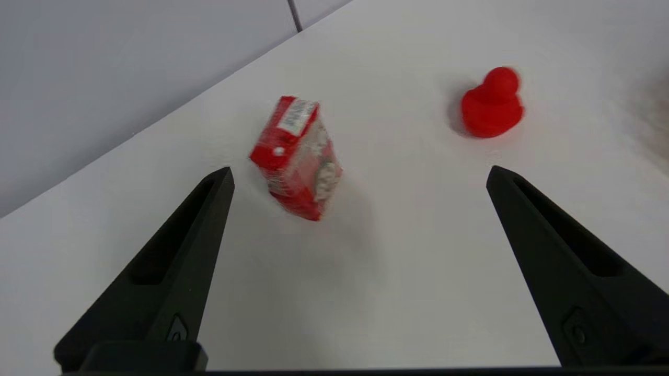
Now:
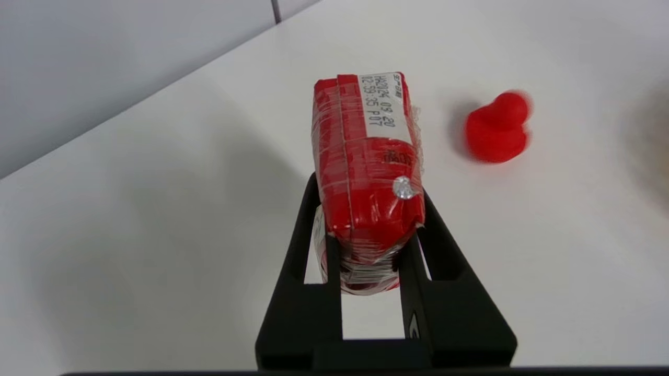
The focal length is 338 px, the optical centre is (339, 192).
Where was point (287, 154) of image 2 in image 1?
hidden
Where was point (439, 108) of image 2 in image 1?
[439, 92]
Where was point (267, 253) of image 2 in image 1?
[280, 219]
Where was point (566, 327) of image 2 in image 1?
hidden
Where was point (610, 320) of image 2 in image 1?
hidden
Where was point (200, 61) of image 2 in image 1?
[233, 68]
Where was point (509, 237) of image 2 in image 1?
hidden
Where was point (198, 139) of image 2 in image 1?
[228, 129]
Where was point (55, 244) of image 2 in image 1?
[118, 214]
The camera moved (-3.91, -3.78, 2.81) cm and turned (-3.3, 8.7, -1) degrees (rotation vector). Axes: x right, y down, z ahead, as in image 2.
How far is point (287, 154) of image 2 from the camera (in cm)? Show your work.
In image 1: hidden, so can't triangulate
Estimated depth ~ 26.8 cm
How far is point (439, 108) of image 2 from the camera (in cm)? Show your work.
In image 1: (439, 92)
Lens distortion: small
Corrected for the turn = (439, 92) rotated by (3.3, -8.7, 1) degrees = (388, 75)
Shift in x = 388 - 439 = -51 px
Pixels from centre = 388 - 339 = 49 px
Depth = (focal length * move right - pixels from centre * move ahead) / shift = (338 * (-3.91) - 49 * 2.81) / (-51) = (-1321.58 - 137.69) / (-51) = -1459.27 / (-51) = 28.6 cm
